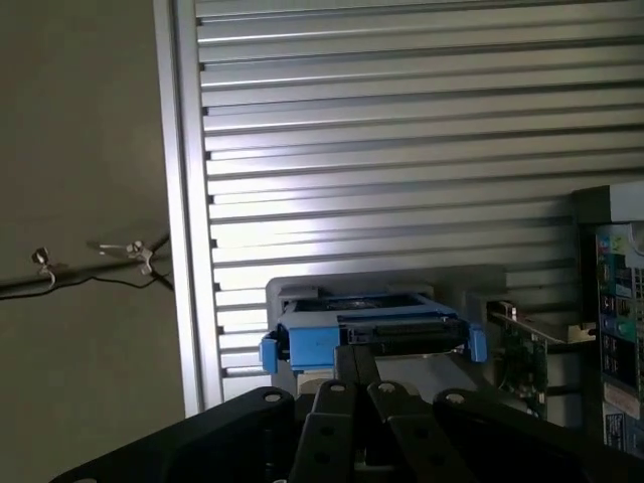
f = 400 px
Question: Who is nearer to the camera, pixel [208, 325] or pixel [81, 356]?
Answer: pixel [208, 325]

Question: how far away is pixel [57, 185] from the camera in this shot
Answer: 125 centimeters

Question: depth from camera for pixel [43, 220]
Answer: 125 centimeters

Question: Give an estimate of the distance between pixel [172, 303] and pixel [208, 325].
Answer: 94 centimeters

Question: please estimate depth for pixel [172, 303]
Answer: 123 centimeters

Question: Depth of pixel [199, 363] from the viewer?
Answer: 37 centimeters

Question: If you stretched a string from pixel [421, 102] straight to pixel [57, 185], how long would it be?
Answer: 129 centimeters

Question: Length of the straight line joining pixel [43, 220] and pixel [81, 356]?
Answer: 45 centimeters

